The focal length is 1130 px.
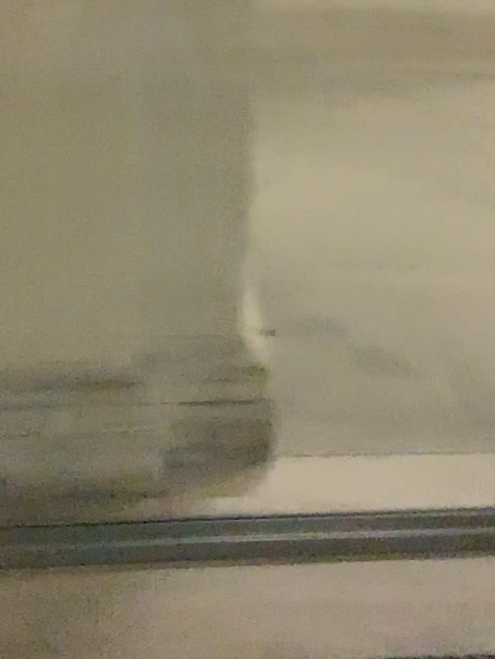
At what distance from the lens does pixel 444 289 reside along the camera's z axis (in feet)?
10.2

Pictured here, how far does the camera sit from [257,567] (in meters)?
2.11

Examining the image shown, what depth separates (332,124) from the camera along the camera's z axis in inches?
165

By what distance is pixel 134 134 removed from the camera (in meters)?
2.04

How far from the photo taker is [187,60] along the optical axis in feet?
6.62

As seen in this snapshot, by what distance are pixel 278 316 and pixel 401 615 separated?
1.08m

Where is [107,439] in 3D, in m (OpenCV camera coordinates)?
(-0.28, 0.21, 2.28)

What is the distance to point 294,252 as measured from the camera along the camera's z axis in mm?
3258

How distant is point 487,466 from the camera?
8.02ft

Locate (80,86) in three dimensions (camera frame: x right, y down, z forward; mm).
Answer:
(-293, -425, 1957)

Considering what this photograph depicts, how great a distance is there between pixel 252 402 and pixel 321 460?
0.63 ft

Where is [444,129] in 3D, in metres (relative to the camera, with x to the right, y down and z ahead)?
(0.74, -0.75, 4.19)

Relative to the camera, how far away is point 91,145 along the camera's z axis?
2019 mm

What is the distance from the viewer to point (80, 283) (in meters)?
2.16
